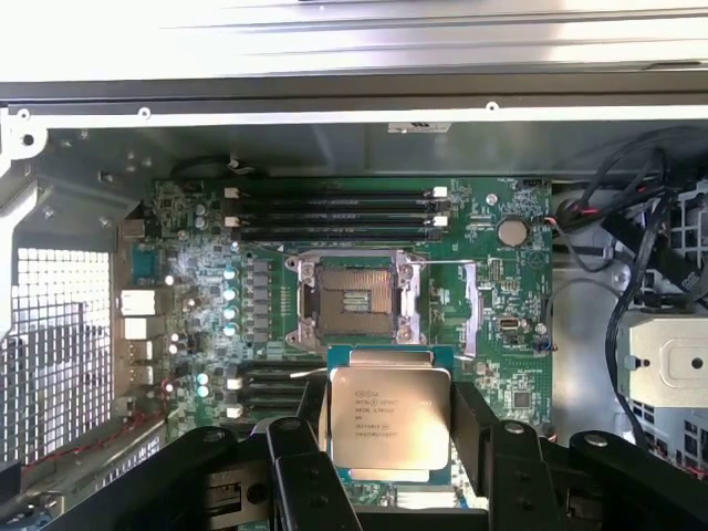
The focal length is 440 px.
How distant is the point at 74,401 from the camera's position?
10.21 inches

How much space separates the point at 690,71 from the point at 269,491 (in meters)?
0.203

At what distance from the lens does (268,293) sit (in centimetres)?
32.1

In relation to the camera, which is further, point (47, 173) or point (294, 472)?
point (47, 173)

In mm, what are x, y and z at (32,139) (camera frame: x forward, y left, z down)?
(174, 130, -53)

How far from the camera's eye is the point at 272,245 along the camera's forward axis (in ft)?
1.059

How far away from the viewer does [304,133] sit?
8.94 inches

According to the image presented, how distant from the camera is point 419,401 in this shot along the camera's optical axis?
140 mm

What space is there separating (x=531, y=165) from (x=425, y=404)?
8.30 inches

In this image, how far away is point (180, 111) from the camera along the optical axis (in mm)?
169

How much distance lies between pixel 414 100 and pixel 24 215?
0.175 m

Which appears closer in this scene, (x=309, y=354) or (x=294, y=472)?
(x=294, y=472)

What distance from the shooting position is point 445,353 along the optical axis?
15.2 centimetres

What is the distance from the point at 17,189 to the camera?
18.4cm

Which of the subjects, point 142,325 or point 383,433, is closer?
point 383,433

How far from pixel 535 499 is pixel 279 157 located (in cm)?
25.2

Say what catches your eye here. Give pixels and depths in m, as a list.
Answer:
- cpu (389, 415): 0.140 m

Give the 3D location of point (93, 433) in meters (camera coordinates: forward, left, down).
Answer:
(0.275, 0.166, 0.104)
